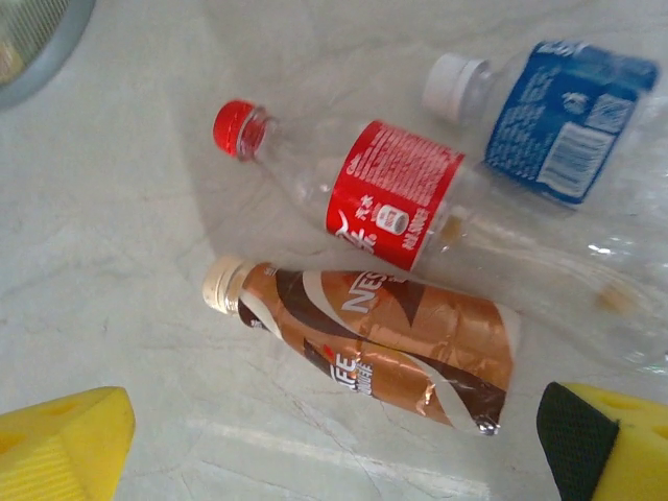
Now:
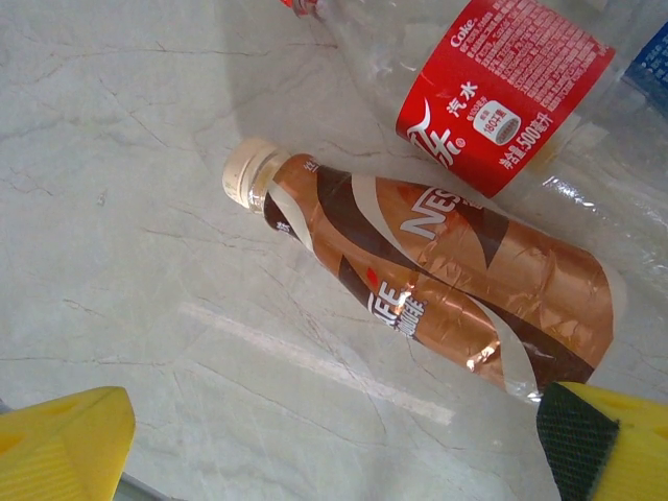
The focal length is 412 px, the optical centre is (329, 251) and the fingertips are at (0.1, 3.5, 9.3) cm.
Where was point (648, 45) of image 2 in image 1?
[486, 148]
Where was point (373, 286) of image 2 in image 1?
[330, 359]
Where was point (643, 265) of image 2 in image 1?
[536, 304]
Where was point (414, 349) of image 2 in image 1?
[387, 409]
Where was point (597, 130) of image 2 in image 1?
[465, 212]
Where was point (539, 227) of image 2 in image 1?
[452, 287]
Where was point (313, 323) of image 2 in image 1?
[298, 403]
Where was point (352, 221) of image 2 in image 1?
[305, 310]
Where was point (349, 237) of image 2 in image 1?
[305, 323]
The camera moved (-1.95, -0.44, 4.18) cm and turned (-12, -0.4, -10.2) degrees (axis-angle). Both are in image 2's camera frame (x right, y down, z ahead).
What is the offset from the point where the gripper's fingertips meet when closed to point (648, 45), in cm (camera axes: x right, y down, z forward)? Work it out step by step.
Match in image 1: (486, 148)
Lens distortion: small
Corrected for the turn = (486, 148) rotated by (12, 0.4, 10.2) degrees = (526, 83)
Shift in x = 526 − 648 = -122 px
Pixels from centre = 526 − 329 = 197 px
Depth = (focal length × move right − pixels from centre × move ahead) / shift = (412 × (-1.95) − 197 × 4.18) / (-122) = (-803.4 − 823.46) / (-122) = -1626.86 / (-122) = 13.3 cm
Right of the camera ≈ 10.4 cm
Down from the camera ≈ -6.7 cm
Offset = (right, down, depth) − fingertips = (10.4, -6.7, 13.3) − (0.1, 3.5, 9.3) = (10.3, -10.2, 4.0) cm
Would the fingertips close on that exact spot? no
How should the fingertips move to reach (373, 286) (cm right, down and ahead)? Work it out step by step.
Match in image 1: (330, 359)
Lens distortion: small
Corrected for the turn = (330, 359) rotated by (12, 0.4, 10.2) degrees = (322, 270)
Shift in x = 322 − 373 = -51 px
Pixels from centre = 322 − 329 = -7 px
Depth = (focal length × move right − pixels from centre × move ahead) / shift = (412 × (-1.95) − (-7) × 4.18) / (-51) = (-803.4 − (-29.26)) / (-51) = -774.14 / (-51) = 15.2 cm
Right of the camera = (x − centre x) × depth / focal length = (373 − 329) × 15.2 / 412 = 1.6 cm
Down from the camera = (y − centre y) × depth / focal length = (286 − 251) × 15.2 / 412 = 1.3 cm
Offset = (right, down, depth) − fingertips = (1.6, 1.3, 15.2) − (0.1, 3.5, 9.3) = (1.5, -2.2, 5.9) cm
Would the fingertips close on that exact spot? no
